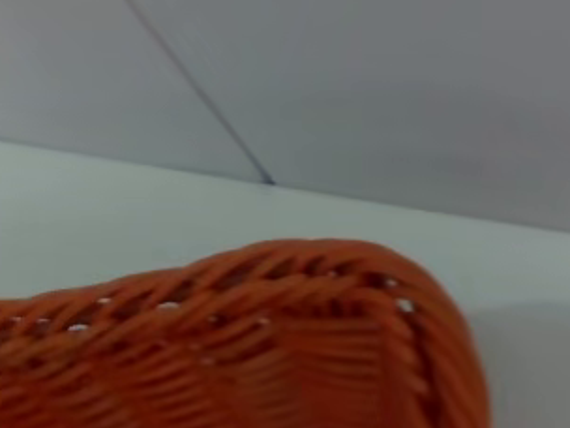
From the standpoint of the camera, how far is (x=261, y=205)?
0.40m

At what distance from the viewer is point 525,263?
1.152 feet

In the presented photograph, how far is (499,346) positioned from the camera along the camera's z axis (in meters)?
0.34

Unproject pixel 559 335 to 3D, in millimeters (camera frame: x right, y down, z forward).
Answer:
(82, 36, 339)

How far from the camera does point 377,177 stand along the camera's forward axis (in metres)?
0.36

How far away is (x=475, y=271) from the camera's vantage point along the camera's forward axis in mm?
357

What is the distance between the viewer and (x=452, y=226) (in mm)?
365

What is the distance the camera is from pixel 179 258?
0.40 metres

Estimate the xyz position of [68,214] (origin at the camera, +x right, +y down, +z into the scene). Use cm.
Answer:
(-8.4, 0.0, 44.2)

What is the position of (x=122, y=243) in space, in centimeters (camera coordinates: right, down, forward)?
(-6.0, 1.1, 42.0)

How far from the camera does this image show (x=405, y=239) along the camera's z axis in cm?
36.9

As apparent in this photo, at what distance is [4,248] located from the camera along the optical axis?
17.63 inches
